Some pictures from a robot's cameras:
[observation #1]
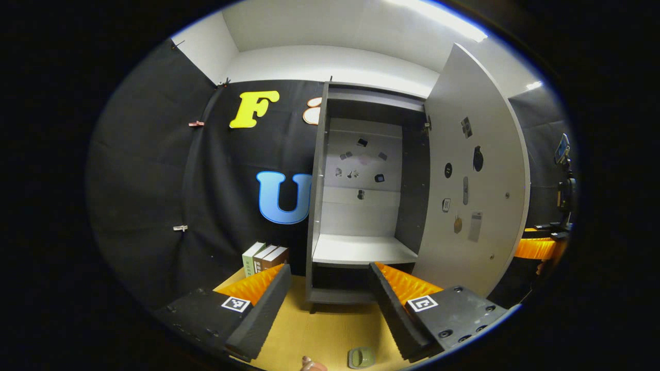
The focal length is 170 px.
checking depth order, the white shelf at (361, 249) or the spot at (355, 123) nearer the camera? the white shelf at (361, 249)
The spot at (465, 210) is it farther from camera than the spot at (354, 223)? no
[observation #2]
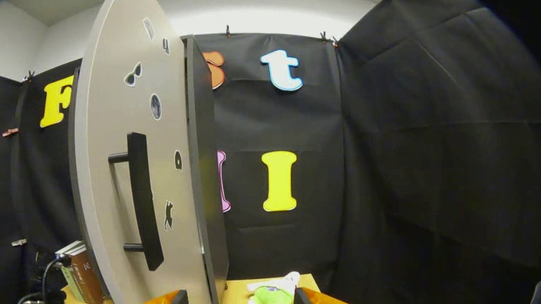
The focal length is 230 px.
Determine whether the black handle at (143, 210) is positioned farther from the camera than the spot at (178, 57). no
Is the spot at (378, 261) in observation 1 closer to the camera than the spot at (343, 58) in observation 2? yes
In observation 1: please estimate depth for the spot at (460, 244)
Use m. 0.264 m
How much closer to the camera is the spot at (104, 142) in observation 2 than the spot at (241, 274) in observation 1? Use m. 0.511 m
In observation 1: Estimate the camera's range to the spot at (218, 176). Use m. 0.804 m
